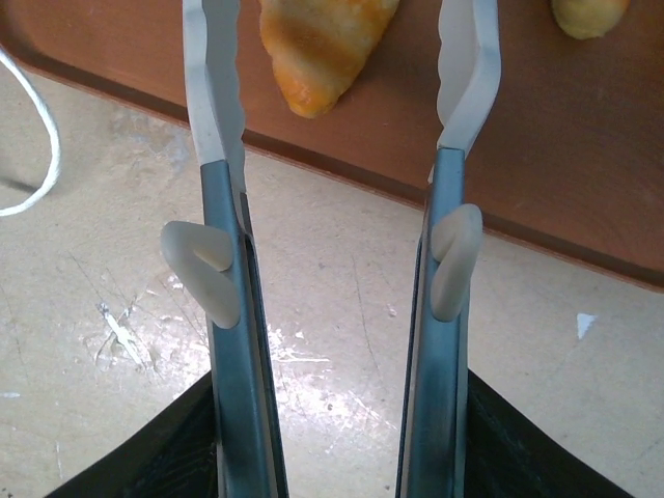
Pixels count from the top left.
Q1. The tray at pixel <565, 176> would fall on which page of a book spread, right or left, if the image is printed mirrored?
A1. Left.

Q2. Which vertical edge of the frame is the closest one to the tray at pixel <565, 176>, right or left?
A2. Right.

